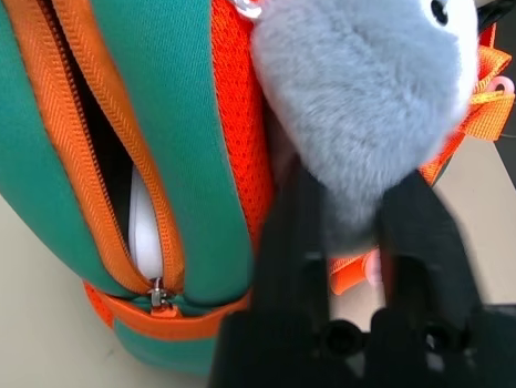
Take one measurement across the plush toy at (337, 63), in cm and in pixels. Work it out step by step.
Actual size ≈ 5.5 cm
Opposite edges: (253, 29), (464, 114)
Size in the image = √((464 - 253)² + (114 - 29)²) = 227 px
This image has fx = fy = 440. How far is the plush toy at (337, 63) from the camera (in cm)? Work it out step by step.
Depth = focal length · actual size / size in the image = 440 · 5.5 / 227 = 10.7 cm
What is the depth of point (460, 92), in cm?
10.2
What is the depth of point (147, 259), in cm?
13.7
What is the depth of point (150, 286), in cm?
14.2
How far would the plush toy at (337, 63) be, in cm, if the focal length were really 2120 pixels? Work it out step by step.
Depth = focal length · actual size / size in the image = 2120 · 5.5 / 227 = 51.4 cm
